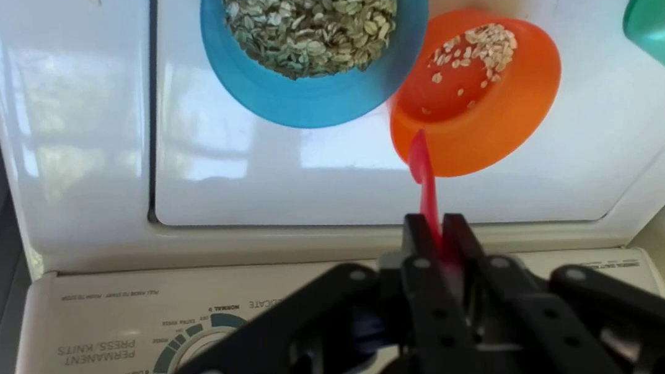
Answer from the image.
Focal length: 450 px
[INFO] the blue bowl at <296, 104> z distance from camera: 281 mm
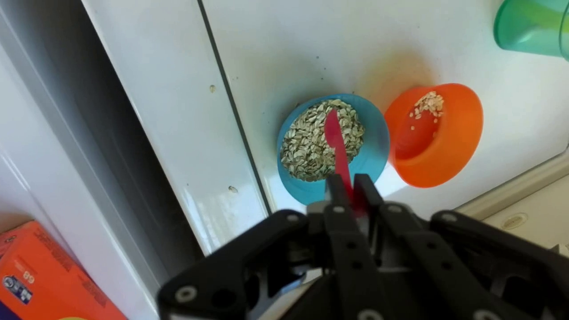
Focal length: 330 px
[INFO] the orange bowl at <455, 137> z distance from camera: 392 mm
